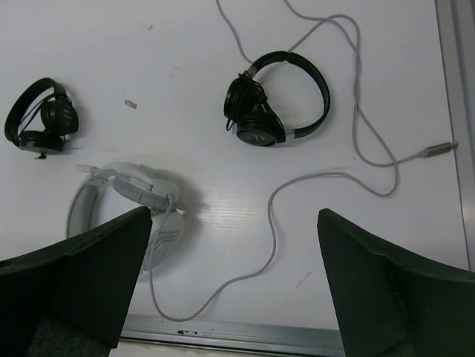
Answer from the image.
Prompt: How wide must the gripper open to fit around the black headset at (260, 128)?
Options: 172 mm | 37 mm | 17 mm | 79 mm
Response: 172 mm

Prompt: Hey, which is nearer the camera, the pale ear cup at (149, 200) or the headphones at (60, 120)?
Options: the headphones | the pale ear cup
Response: the pale ear cup

